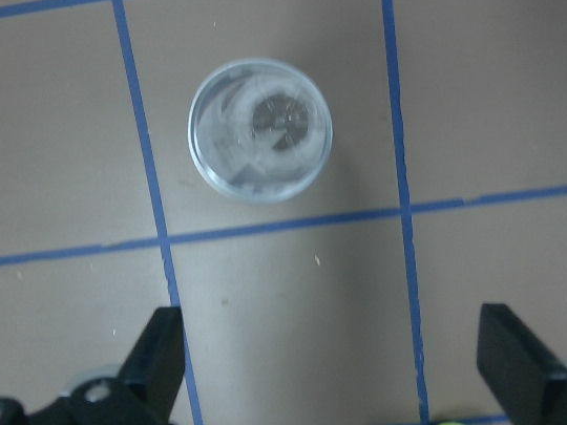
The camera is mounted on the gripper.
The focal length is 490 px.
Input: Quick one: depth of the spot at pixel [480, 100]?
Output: approximately 0.445 meters
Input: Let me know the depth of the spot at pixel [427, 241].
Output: approximately 0.477 meters
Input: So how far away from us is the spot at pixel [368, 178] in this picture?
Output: approximately 0.467 meters
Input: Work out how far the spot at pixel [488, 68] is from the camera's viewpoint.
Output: approximately 0.439 meters
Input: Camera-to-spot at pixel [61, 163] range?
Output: approximately 0.481 meters
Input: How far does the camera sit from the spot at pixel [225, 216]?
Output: approximately 0.484 meters
